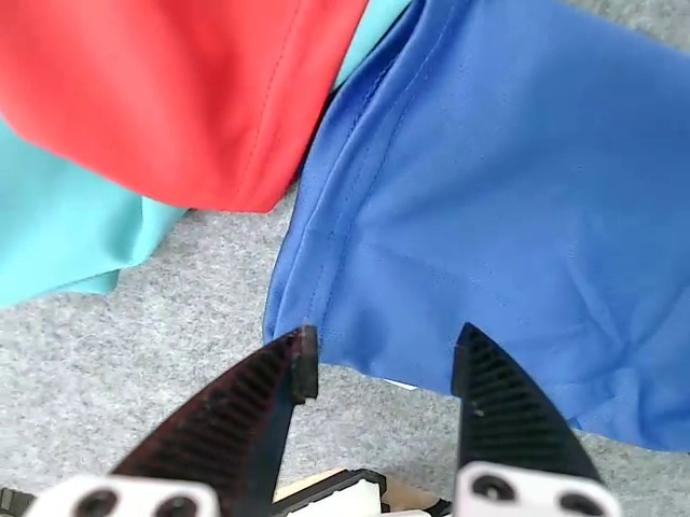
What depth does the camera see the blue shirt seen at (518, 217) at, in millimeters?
179 millimeters or so.
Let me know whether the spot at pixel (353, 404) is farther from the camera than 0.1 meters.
yes
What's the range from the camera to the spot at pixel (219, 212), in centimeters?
About 17.7 centimeters from the camera.
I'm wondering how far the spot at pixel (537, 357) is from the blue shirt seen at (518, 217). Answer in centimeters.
Approximately 6.7 centimeters.
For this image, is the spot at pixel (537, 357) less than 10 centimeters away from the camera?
no
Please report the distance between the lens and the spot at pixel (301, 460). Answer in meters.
0.233 meters or so.
